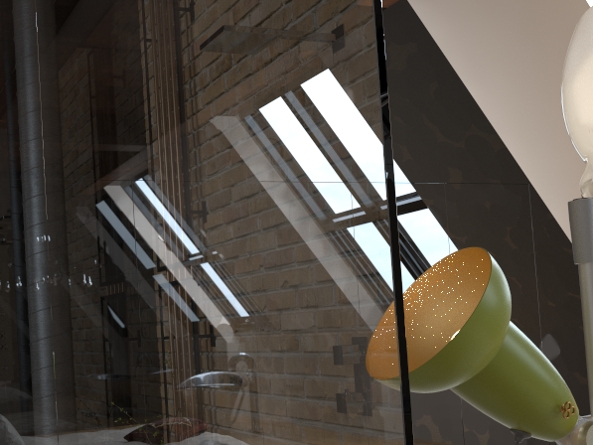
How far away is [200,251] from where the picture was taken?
3.88ft

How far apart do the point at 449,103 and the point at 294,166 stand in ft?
15.7

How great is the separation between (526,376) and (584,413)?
520cm

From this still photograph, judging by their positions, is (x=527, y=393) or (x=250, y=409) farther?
(x=250, y=409)

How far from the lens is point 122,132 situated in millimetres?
1488

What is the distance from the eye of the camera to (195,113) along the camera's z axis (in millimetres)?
1193

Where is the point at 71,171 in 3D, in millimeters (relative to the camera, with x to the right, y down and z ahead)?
(-470, -107, 1818)

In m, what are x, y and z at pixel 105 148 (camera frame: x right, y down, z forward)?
(-0.34, -0.13, 1.58)

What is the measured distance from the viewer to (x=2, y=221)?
2.59 metres

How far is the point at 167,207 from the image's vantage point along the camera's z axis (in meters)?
1.30

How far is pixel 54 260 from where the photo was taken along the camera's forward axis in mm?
1977

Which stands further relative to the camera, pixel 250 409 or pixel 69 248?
pixel 69 248

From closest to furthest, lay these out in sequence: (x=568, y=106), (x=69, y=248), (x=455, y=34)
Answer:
1. (x=568, y=106)
2. (x=69, y=248)
3. (x=455, y=34)

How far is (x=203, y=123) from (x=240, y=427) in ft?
1.31

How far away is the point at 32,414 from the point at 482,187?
392 cm

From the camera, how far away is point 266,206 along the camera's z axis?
39.5 inches

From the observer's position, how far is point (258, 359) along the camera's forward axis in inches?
40.3

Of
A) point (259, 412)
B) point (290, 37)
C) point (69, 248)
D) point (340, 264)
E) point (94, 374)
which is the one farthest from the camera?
point (69, 248)

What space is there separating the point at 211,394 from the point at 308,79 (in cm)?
46

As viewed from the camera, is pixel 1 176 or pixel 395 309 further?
pixel 1 176

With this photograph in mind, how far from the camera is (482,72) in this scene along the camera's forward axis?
550 centimetres

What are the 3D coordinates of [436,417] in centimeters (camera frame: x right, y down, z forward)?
(83, 116, 525)

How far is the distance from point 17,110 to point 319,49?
1636 mm
